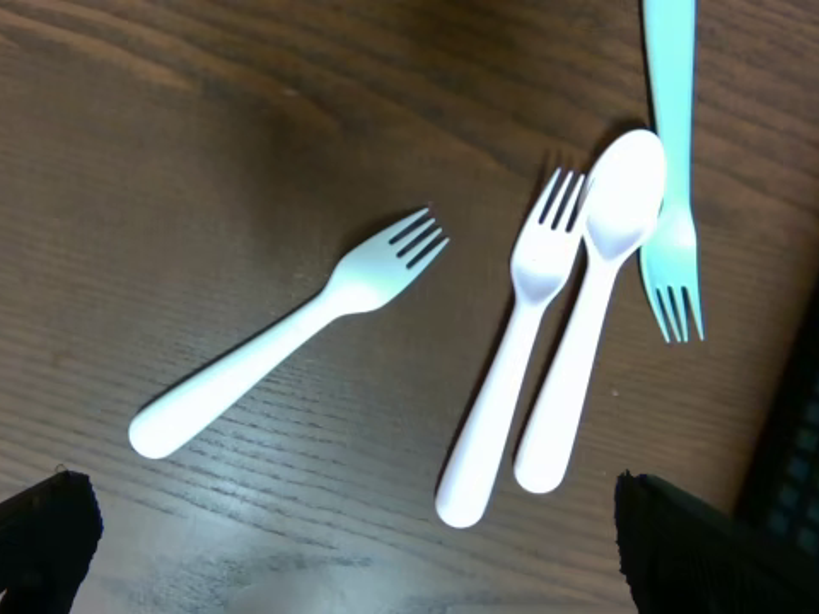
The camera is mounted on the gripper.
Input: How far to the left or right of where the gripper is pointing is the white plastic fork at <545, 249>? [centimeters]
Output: right 8.4 centimeters
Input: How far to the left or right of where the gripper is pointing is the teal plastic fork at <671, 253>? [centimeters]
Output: right 14.0 centimeters
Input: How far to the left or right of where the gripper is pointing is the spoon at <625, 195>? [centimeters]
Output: right 11.6 centimeters
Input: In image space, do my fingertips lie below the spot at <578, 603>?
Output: no
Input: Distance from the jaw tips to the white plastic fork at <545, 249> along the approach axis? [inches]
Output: about 6.0 inches
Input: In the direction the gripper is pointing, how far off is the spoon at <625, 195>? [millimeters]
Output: about 158 millimeters
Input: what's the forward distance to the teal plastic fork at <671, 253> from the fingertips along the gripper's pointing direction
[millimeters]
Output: about 155 millimeters
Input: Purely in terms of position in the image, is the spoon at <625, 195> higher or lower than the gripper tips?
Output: higher
